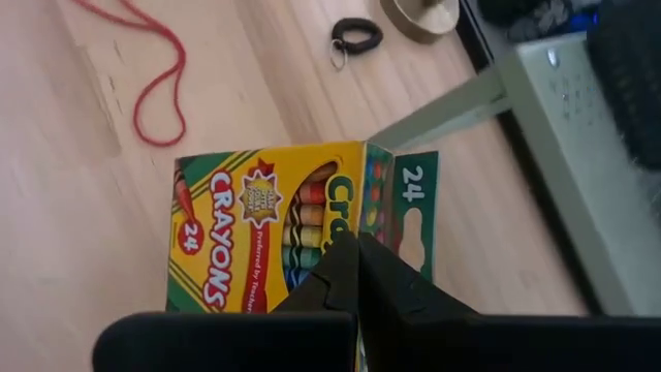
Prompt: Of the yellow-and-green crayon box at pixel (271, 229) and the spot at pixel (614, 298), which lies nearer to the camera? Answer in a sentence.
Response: Between the yellow-and-green crayon box at pixel (271, 229) and the spot at pixel (614, 298), the one that comes first in depth is the yellow-and-green crayon box at pixel (271, 229).

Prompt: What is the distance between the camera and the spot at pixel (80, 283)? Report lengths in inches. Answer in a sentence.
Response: The estimated depth of the spot at pixel (80, 283) from the camera is 6.9 in.

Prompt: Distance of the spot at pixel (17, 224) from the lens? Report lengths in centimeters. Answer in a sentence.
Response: The distance from the camera to the spot at pixel (17, 224) is 16.9 cm.

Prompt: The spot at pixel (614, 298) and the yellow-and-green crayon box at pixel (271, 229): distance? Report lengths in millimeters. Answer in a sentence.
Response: From the spot at pixel (614, 298) to the yellow-and-green crayon box at pixel (271, 229) it is 157 mm.

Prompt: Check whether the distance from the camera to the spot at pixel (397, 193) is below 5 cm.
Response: no

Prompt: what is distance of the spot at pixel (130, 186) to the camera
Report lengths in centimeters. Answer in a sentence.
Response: From where the picture was taken, the spot at pixel (130, 186) is about 19.8 cm away.

